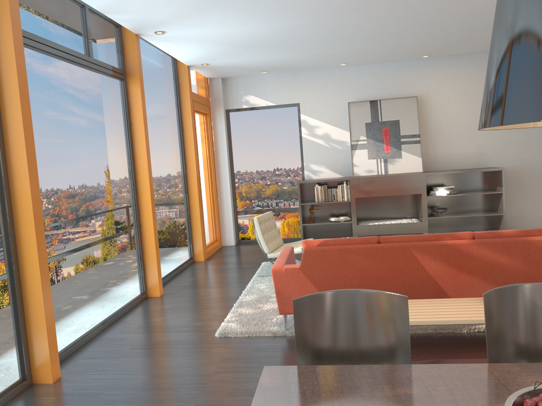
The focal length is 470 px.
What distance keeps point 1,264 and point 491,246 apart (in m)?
3.72

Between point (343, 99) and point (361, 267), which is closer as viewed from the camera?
point (361, 267)

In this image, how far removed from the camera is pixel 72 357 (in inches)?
158

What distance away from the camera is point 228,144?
8.93m

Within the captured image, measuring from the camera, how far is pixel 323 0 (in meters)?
4.80

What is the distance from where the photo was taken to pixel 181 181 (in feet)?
24.2

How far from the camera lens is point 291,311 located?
4141 millimetres

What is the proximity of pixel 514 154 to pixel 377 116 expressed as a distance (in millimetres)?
2494

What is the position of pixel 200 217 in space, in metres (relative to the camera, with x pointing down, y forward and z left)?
(0.30, 7.64, 1.14)

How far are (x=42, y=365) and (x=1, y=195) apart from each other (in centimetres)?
131

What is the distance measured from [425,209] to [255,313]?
427 centimetres

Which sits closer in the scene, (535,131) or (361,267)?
(361,267)

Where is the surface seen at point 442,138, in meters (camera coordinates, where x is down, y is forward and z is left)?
(-1.07, 8.37, -3.05)

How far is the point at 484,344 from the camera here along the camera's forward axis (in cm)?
369

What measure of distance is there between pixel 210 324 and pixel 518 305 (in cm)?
321

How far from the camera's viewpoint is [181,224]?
7.26 m

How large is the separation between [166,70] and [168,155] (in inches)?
51.0

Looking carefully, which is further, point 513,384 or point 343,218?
point 343,218

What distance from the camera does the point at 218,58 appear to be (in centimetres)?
707

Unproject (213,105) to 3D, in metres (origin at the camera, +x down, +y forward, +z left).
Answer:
(-1.73, 8.73, 1.08)

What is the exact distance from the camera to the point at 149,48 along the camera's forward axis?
640 centimetres

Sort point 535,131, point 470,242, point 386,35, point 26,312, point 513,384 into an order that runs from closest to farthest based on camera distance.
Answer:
point 513,384 < point 26,312 < point 470,242 < point 386,35 < point 535,131

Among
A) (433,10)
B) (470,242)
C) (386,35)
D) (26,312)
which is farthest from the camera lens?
(386,35)
